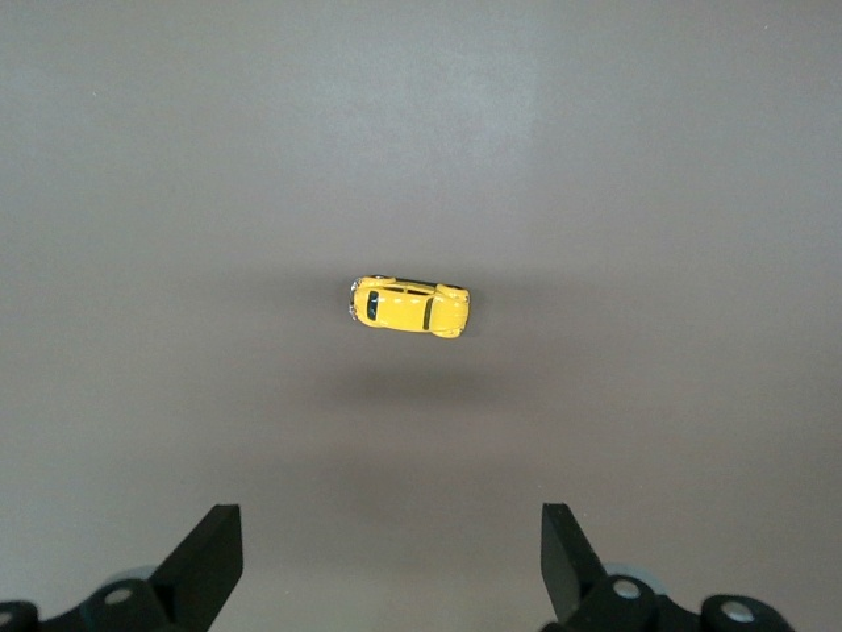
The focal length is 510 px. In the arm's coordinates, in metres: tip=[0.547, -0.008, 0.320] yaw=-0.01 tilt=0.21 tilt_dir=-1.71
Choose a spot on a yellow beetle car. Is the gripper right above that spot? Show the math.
Yellow beetle car: pixel (384, 302)
Going straight down, the gripper lands at: (421, 295)
Error right in the picture ≈ -0.032 m
Error up in the picture ≈ -0.005 m
Picture right, in the arm's axes = (cos(yaw), sin(yaw)) = (cos(-0.01), sin(-0.01)) = (1.000, -0.010)
Picture up, in the arm's axes = (-sin(yaw), cos(yaw)) = (0.010, 1.000)
Move = error right × picture right + error up × picture up = -0.032 × (1.000, -0.010) + (-0.005) × (0.010, 1.000) = (-0.032, -0.005) m
Goal = tip + move = (0.547, -0.008) + (-0.032, -0.005) = (0.515, -0.013) m
Length of the move = √((-0.032)² + (-0.005)²) = 0.032 m
Lined up (within 0.02 m)? 0.032 ≥ 0.02, so no
